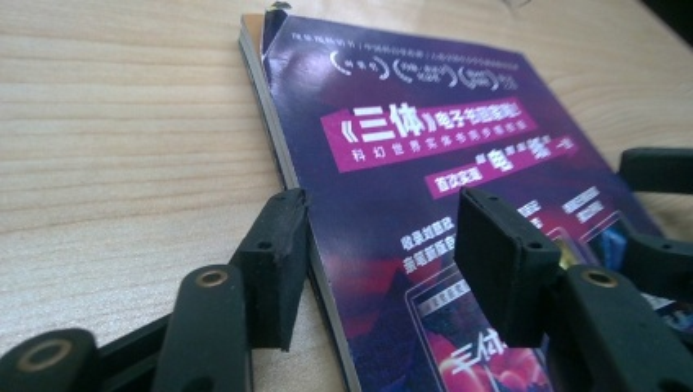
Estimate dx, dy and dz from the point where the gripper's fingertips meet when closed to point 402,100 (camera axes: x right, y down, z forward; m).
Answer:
(0.015, -0.050, 0.043)

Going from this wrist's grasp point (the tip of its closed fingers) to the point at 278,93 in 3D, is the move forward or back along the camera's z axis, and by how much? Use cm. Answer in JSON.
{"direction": "forward", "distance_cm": 1.8}

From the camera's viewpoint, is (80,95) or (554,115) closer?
(80,95)

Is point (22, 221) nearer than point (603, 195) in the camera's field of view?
Yes

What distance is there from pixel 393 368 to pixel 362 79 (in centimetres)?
11.4

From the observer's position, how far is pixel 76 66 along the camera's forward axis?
0.120 m

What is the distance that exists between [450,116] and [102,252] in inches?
5.63

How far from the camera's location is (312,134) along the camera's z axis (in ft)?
0.368

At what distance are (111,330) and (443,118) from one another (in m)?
0.144

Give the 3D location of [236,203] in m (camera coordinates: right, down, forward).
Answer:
(-0.036, 0.002, 0.115)

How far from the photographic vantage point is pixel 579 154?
18.9 centimetres

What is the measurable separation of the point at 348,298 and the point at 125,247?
0.063 metres

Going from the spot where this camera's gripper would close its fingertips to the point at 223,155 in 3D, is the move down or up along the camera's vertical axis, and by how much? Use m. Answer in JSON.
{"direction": "up", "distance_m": 0.021}

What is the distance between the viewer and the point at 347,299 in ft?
0.327

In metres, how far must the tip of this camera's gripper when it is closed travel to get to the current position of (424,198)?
0.018

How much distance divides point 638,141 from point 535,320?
25.0 cm

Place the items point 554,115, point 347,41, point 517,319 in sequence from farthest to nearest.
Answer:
point 554,115
point 347,41
point 517,319

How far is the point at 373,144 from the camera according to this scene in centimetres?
12.5

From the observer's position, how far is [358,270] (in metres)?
0.091

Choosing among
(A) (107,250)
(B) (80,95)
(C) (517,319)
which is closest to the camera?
(C) (517,319)

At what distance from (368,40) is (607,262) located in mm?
143

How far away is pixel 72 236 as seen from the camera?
0.307 feet

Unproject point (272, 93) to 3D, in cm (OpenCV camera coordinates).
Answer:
(-2.7, -3.8, 13.0)

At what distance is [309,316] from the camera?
10.4 cm

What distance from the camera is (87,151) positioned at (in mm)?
106

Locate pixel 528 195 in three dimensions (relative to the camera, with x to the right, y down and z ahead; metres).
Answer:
(0.079, -0.001, 0.153)

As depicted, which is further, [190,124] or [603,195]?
[603,195]
